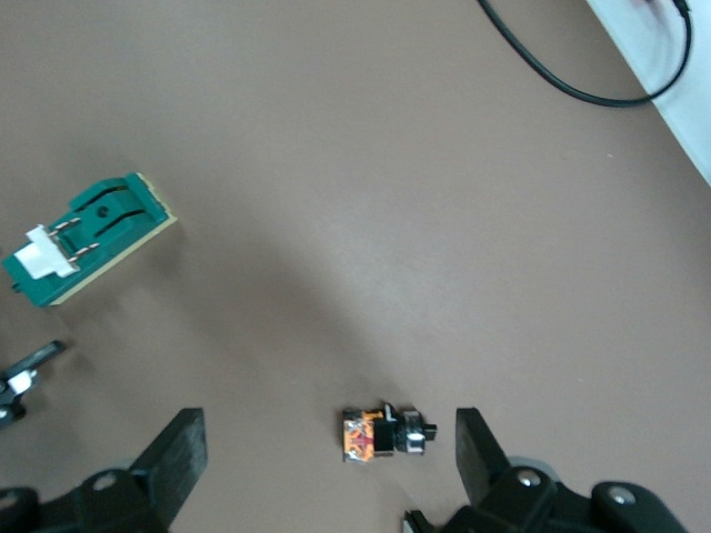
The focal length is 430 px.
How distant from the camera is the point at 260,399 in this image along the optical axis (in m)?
0.36

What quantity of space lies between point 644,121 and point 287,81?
0.32m

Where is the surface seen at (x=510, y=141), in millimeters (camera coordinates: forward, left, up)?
(374, -133, 111)

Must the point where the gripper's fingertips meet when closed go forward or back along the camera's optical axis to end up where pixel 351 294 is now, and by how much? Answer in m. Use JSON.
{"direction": "forward", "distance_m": 0.202}

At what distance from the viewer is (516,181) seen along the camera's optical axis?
1.229 ft

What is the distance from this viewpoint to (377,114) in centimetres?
36.5

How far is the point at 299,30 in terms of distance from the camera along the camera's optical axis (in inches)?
14.14

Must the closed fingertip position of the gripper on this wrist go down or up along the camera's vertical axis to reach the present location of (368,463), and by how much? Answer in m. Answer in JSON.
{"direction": "down", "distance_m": 0.109}

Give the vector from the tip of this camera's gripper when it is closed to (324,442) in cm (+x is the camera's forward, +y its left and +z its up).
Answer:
(20.2, 1.8, -8.9)

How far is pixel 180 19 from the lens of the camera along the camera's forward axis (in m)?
0.35

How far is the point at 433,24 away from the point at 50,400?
450mm

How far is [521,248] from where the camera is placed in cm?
37.6

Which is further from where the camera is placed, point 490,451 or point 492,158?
point 492,158

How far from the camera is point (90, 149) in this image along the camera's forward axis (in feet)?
1.14

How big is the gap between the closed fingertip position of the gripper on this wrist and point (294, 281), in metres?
0.21

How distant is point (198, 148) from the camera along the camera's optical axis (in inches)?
13.96

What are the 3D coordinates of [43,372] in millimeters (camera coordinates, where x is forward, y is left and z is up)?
(349, 258, -86)

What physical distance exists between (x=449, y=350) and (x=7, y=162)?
395 mm

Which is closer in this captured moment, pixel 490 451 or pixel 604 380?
pixel 490 451

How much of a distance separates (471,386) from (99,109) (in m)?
0.39

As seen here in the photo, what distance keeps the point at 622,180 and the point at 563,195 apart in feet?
0.19

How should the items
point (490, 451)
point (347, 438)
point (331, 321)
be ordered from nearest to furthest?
point (490, 451) → point (347, 438) → point (331, 321)

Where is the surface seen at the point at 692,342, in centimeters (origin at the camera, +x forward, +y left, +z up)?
(38.9, -30.5, -6.8)

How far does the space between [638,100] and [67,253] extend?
0.49m

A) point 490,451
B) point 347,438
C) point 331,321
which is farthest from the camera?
point 331,321

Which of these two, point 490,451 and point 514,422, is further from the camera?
point 514,422

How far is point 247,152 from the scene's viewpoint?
0.36 meters
